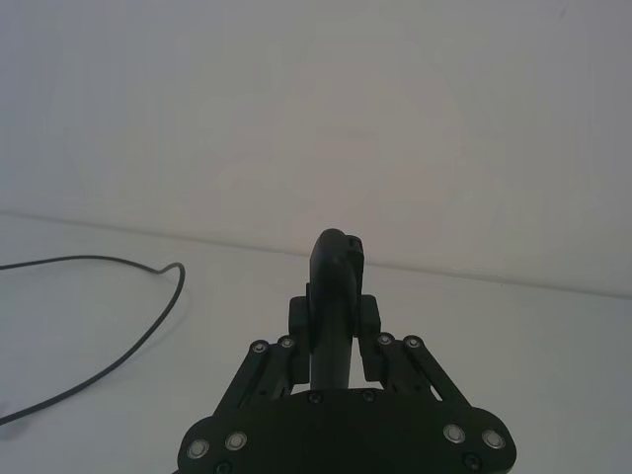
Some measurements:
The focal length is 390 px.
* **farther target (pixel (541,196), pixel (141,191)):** pixel (141,191)
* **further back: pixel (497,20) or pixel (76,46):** pixel (76,46)
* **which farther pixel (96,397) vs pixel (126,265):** pixel (126,265)
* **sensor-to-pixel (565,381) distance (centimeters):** 32
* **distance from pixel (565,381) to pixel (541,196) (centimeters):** 22
